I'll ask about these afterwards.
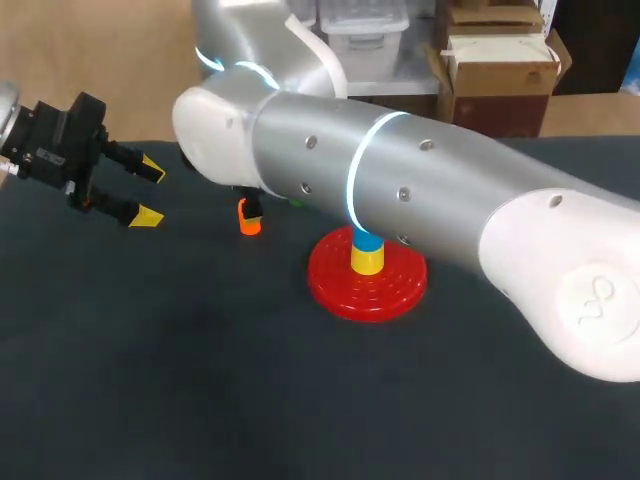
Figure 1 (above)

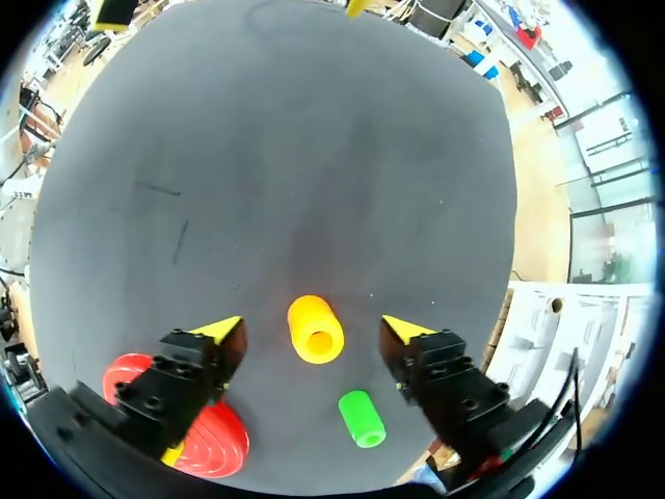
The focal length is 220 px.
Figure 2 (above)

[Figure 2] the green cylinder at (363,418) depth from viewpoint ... 124 mm
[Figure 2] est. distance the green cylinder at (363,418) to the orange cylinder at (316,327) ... 96 mm
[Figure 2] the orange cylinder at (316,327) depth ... 107 mm
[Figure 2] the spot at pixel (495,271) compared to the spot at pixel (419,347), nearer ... The spot at pixel (419,347)
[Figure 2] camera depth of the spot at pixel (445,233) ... 166 mm
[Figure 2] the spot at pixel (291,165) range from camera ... 155 mm
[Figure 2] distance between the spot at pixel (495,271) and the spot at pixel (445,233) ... 81 mm
